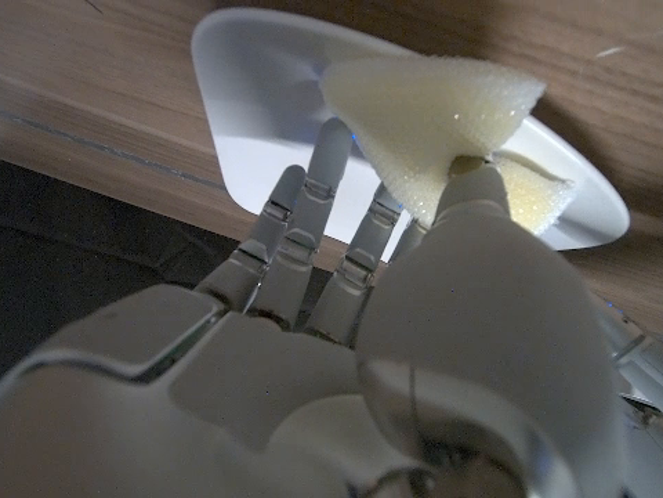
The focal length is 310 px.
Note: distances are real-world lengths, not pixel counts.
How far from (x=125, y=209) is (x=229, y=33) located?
2.030 feet

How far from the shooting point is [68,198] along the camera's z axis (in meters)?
0.63

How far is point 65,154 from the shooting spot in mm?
358

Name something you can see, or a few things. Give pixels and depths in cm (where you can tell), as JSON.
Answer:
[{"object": "pale yellow sponge", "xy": [438, 103]}, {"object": "plate", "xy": [261, 83], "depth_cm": 14.0}]

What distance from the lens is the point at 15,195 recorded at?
63.5 cm

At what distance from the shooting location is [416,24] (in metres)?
0.10

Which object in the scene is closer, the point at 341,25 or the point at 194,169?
the point at 341,25

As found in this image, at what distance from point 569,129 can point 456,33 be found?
5.7 cm

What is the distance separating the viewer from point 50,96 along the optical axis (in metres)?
0.24

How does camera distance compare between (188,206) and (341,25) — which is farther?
(188,206)

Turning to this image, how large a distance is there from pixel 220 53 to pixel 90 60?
0.326ft

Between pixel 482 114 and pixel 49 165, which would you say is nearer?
pixel 482 114

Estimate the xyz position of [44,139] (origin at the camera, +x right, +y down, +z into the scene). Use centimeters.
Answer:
(-29.6, -10.4, 33.1)

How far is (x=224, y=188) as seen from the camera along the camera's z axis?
0.29m

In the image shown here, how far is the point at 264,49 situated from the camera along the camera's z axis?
123mm

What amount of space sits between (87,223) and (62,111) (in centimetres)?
45.4

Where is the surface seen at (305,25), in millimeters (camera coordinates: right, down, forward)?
(-9, -71, 109)

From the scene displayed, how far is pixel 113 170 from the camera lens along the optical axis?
1.157ft
